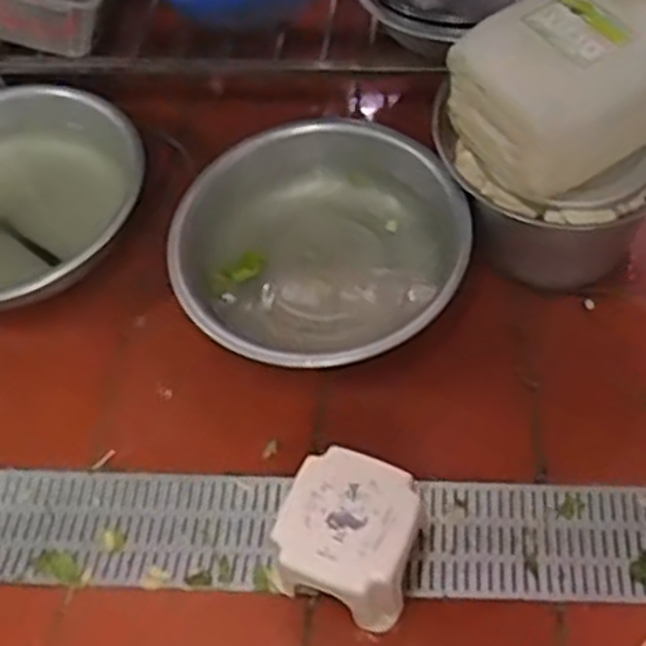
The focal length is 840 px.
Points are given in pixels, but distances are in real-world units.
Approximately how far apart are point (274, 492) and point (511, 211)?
660mm

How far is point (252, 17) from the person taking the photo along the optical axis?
6.392 ft

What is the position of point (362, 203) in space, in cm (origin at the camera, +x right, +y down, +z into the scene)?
(8.5, -25.4, 175.1)

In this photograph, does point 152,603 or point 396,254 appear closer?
point 152,603

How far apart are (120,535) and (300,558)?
1.264 feet

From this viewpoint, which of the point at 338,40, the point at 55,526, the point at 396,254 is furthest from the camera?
the point at 338,40

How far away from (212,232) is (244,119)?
0.673 meters

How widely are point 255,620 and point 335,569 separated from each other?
0.696ft

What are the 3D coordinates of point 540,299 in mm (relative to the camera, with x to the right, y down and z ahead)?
(439, -48, 1663)

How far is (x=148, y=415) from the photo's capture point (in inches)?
65.90

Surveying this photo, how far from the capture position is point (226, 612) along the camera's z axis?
1.477 metres

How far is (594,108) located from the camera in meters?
1.350

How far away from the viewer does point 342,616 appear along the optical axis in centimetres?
146.0

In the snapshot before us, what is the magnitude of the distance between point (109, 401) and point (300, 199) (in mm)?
542

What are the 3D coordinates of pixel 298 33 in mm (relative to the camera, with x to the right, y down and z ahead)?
(-62, -713, 2021)

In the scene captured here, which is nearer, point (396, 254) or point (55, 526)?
point (55, 526)

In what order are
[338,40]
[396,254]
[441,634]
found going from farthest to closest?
[338,40], [396,254], [441,634]

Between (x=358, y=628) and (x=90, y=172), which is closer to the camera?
(x=358, y=628)

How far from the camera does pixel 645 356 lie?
5.303 ft

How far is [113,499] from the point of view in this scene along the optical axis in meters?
1.607

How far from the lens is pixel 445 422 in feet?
5.561

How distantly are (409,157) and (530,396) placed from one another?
54.7 cm

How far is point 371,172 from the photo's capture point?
1.735 metres
